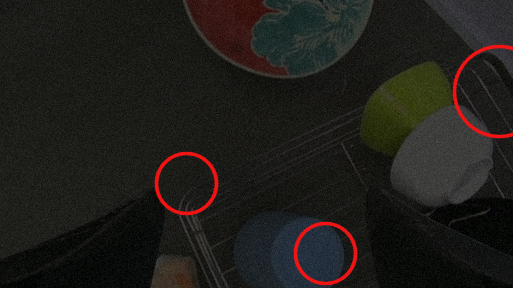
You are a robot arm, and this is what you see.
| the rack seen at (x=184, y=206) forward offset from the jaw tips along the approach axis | 0.157 metres |
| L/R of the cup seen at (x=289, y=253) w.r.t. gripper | right |
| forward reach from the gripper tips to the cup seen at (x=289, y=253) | 0.054 metres |
